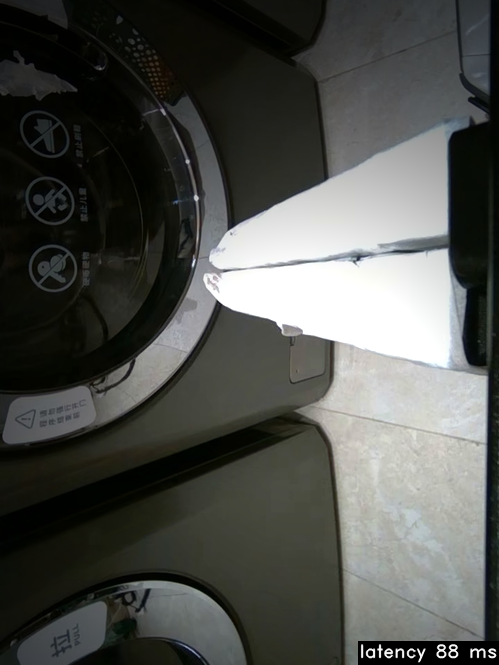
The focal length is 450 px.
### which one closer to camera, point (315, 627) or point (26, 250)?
point (26, 250)

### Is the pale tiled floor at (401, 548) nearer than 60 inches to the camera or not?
Yes

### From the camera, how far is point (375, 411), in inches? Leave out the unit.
34.3

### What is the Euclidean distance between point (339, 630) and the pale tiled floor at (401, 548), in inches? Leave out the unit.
9.4

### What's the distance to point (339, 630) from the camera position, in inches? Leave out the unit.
37.1

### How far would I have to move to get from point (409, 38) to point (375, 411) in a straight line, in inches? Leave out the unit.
26.2

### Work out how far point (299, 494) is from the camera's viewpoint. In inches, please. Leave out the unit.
33.7

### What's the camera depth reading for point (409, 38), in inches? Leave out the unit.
29.4

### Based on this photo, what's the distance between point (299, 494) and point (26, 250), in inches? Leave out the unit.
25.0

